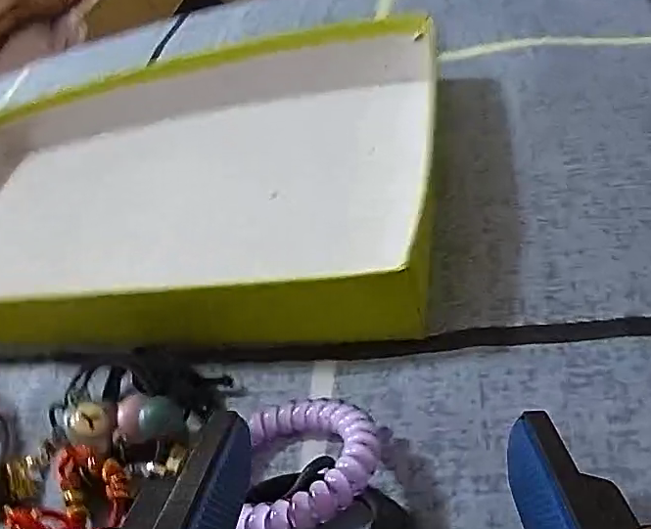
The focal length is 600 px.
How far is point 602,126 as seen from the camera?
218 millimetres

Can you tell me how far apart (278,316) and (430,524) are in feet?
0.245

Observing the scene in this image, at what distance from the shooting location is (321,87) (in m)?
0.282

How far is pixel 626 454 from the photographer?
5.33 inches

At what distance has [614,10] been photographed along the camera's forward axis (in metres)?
0.275

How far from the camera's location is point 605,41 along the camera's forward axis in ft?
0.844

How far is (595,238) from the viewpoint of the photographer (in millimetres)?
183

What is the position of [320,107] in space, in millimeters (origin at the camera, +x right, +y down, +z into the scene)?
(-3, -74, 276)

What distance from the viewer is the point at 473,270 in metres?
0.190

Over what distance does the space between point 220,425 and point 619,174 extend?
0.545ft

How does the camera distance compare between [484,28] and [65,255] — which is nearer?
[65,255]

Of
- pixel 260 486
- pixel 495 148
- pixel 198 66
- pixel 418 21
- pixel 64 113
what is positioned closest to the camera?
pixel 260 486

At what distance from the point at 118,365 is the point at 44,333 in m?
0.043

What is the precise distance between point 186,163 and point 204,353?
0.112m

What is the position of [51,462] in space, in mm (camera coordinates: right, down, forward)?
(-96, 67, 185)

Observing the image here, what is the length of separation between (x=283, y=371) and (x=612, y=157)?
0.142 m

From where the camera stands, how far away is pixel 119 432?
0.575 ft

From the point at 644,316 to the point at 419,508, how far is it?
8.6cm

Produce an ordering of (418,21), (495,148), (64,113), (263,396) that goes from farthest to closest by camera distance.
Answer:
(64,113) → (418,21) → (495,148) → (263,396)

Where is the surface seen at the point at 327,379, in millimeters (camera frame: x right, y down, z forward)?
(0, 35, 179)

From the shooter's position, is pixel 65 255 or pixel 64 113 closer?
pixel 65 255

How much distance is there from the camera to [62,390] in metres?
0.204

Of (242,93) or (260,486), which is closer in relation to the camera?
(260,486)
